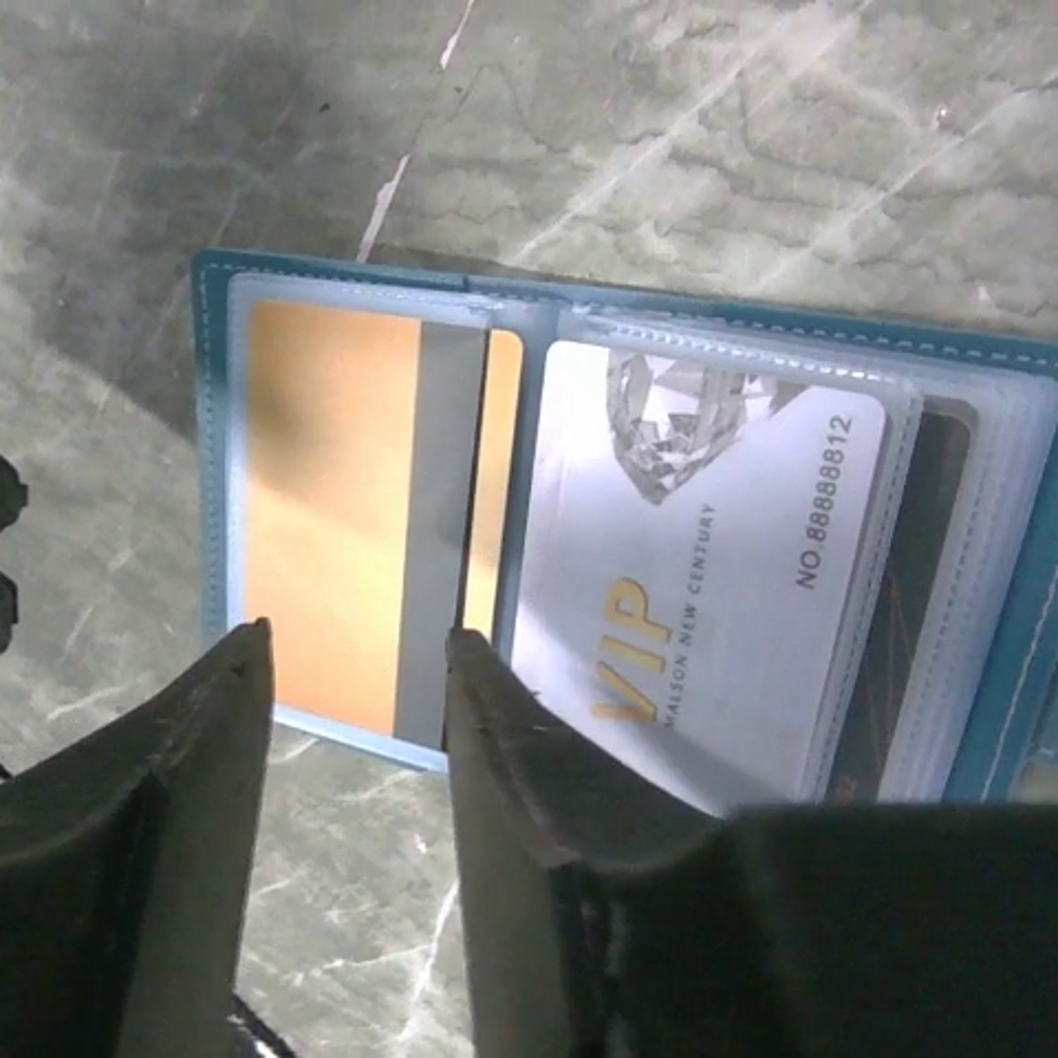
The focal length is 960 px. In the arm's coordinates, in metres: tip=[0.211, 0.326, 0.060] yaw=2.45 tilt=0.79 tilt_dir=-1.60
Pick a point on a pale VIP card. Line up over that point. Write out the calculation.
Pale VIP card: at (702, 474)
Going straight down, the gripper lands at: (472, 576)
Error right in the image ≈ 0.042 m
Error up in the image ≈ 0.024 m
Image right, in the arm's axes = (cos(yaw), sin(yaw)) = (cos(2.45), sin(2.45)) = (-0.770, 0.638)
Image up, in the arm's axes = (-sin(yaw), cos(yaw)) = (-0.638, -0.770)
Move = error right × image right + error up × image up = 0.042 × (-0.770, 0.638) + 0.024 × (-0.638, -0.770) = (-0.048, 0.008) m
Goal = tip + move = (0.211, 0.326) + (-0.048, 0.008) = (0.163, 0.334) m
Distance to move = √((-0.048)² + 0.008²) = 0.049 m
Lined up already (within 0.02 m)? 0.049 ≥ 0.02, so no
